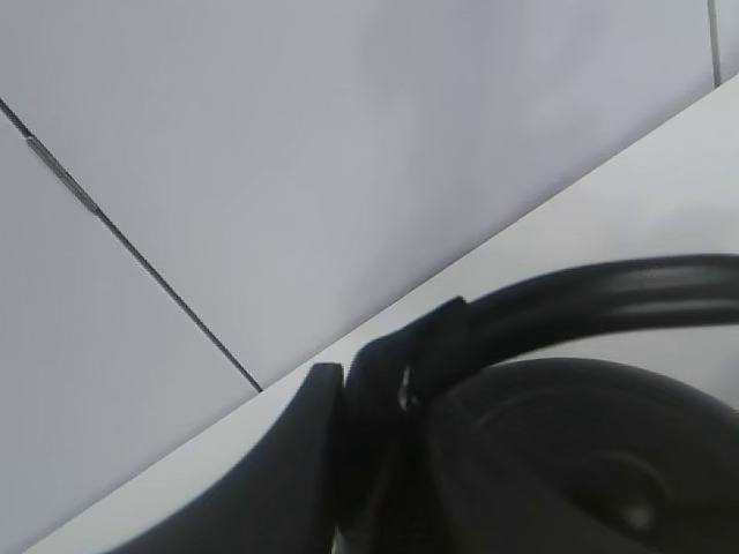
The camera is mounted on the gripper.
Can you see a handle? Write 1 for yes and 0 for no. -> 1
